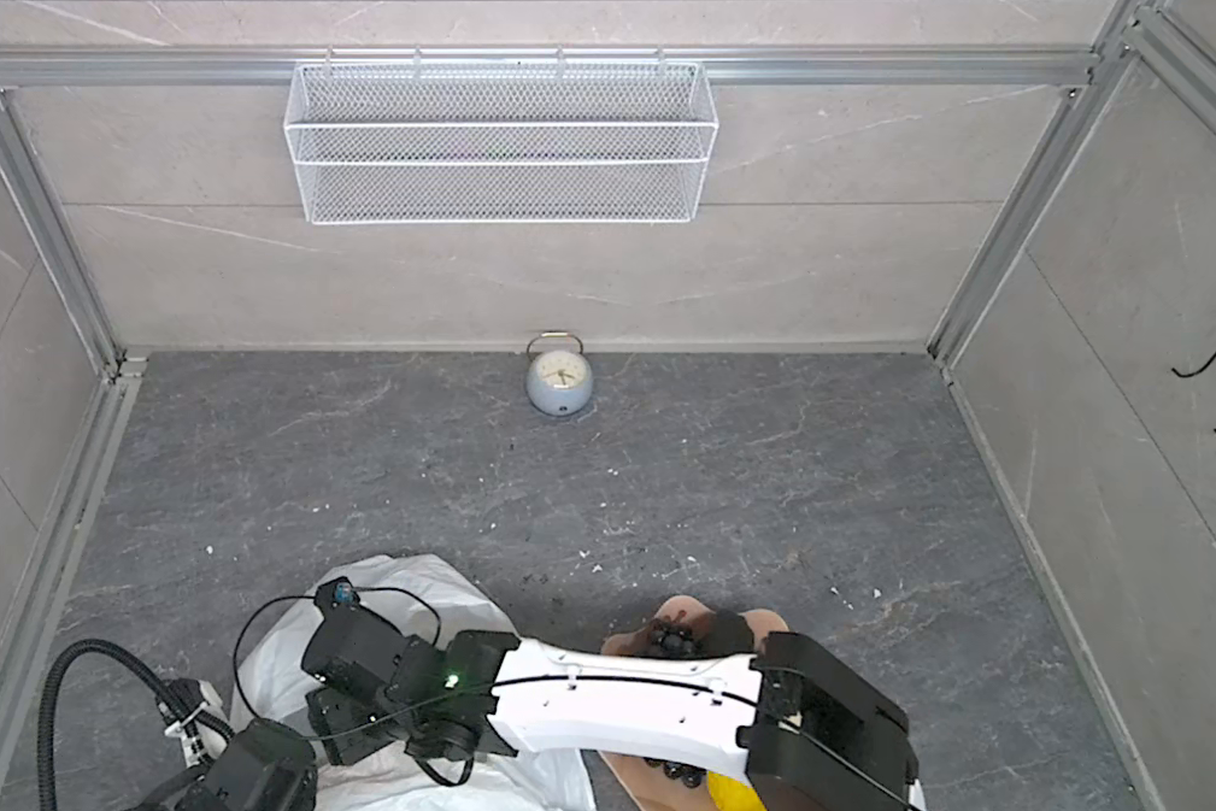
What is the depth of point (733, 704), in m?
0.51
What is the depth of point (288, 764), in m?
0.63
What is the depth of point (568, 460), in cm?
111.3
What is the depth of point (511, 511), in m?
1.06
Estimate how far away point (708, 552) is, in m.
1.02
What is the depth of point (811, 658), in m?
0.51
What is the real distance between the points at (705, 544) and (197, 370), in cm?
71.8
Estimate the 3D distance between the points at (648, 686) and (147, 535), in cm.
71.2
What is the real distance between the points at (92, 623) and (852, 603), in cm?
84.9
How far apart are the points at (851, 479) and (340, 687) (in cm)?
73.0
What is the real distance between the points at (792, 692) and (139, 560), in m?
0.76
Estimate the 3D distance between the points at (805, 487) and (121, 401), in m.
0.91
